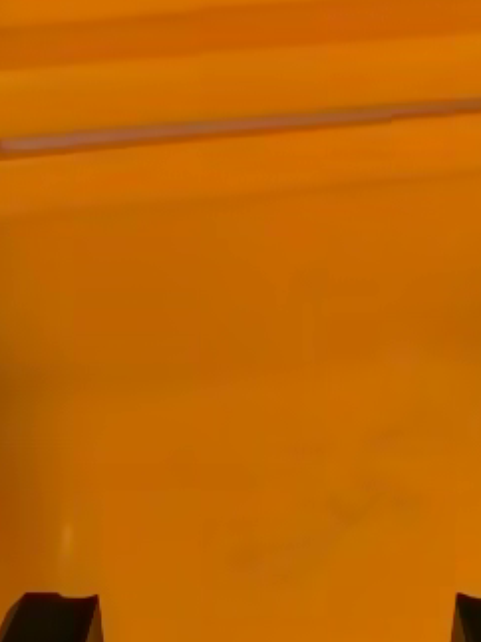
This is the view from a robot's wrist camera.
Which lies at the greater depth: pixel (454, 243) or pixel (40, 140)?
pixel (454, 243)
Measure how much further back pixel (177, 515) is relative to pixel (293, 177).
about 121 mm
How far off is pixel (177, 515) from pixel (340, 539)?
about 63 mm
Need the farther of pixel (64, 485) and pixel (444, 94) from the camera.
pixel (64, 485)
Estimate the distance between the camera and pixel (340, 539).
about 309 mm
I'm wondering how far pixel (64, 485) is from pixel (40, 140).
about 156 mm
